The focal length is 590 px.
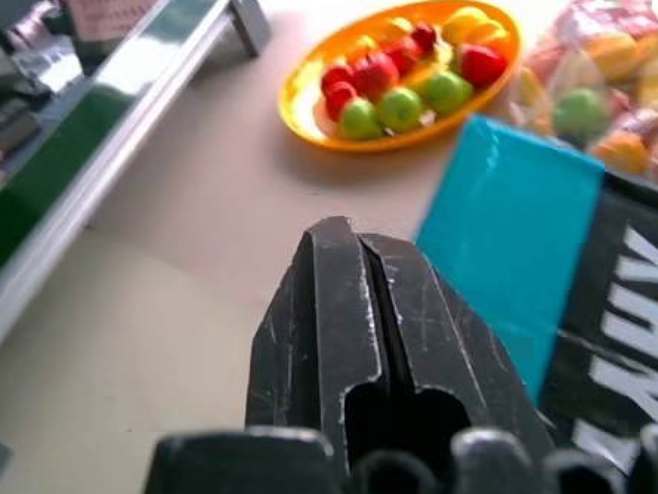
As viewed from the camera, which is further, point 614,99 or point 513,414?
point 614,99

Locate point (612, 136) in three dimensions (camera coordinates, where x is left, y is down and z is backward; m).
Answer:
(-0.142, -0.055, -0.290)

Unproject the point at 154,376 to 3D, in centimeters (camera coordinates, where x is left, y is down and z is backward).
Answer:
(10.2, 7.5, -34.1)

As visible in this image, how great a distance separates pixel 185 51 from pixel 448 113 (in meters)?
0.246

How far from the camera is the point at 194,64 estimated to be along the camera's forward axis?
515mm

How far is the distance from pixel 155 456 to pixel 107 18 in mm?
830

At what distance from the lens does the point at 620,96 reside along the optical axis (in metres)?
0.309

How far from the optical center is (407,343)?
2.65 inches

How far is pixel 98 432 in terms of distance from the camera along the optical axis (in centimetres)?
32.5

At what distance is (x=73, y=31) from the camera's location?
0.796 meters

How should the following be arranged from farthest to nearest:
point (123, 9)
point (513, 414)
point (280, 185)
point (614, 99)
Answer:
point (123, 9)
point (280, 185)
point (614, 99)
point (513, 414)

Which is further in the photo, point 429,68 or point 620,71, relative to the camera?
point 429,68

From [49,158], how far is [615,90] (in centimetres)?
38.4

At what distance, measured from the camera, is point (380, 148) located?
39.8 cm

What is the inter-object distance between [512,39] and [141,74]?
295mm

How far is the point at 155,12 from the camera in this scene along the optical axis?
0.508m

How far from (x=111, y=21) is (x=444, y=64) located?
0.530 m

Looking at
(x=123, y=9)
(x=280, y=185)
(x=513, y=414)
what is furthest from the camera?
(x=123, y=9)

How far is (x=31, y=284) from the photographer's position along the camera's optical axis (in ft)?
1.221

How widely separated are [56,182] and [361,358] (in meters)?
0.400

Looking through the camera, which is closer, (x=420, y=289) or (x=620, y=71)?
(x=420, y=289)

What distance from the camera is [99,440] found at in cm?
32.2

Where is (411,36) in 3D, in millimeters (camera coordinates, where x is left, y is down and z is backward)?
(-67, -168, -456)
